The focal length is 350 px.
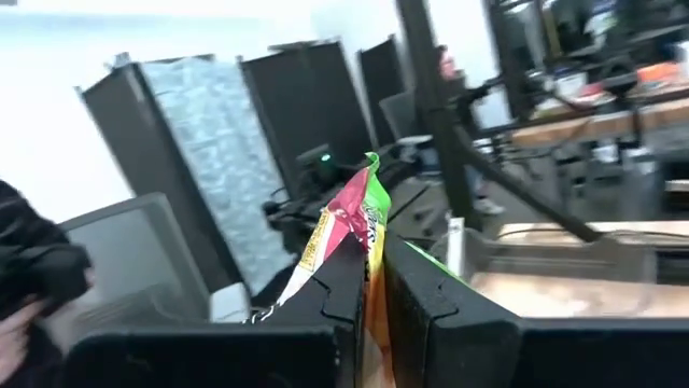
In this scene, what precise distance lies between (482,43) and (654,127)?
1549 millimetres

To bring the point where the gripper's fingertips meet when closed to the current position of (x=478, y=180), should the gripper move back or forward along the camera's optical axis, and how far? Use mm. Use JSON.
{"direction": "forward", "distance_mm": 483}

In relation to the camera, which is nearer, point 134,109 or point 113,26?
point 134,109

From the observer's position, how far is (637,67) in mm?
1199

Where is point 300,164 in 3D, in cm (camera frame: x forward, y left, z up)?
(67.9, 7.7, 5.7)

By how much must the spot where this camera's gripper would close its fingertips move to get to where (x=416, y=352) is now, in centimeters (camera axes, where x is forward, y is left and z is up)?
(-4.1, -0.4, -1.2)

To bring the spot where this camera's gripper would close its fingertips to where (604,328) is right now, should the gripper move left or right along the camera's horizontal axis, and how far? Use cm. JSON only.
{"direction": "right", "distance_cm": 1.6}

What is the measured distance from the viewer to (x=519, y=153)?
1.58m

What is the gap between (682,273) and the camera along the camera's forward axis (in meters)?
0.46

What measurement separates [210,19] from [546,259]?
10.719 ft

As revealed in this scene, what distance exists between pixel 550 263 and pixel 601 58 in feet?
3.67

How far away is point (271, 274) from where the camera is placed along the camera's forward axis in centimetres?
258.4

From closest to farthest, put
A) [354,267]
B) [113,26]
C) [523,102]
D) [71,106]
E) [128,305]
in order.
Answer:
[354,267], [128,305], [523,102], [71,106], [113,26]

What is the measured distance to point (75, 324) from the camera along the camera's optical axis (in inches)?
42.93

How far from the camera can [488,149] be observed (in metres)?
1.72

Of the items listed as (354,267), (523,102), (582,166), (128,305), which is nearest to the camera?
(354,267)

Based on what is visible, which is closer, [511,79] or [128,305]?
[128,305]

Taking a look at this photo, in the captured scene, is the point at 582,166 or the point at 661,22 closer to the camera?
the point at 661,22

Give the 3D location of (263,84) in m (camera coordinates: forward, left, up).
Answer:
(2.894, 0.639, 0.901)

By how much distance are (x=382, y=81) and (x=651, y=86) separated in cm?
244.3

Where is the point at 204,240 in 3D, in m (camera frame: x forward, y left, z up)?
(2.162, 0.843, -0.288)

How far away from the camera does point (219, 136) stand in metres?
2.40

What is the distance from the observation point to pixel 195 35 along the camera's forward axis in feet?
9.44

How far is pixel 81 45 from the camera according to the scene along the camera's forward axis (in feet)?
7.39

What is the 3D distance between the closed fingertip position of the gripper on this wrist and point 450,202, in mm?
534

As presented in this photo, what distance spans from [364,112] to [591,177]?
2.12 metres

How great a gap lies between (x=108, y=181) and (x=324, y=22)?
2.59 m
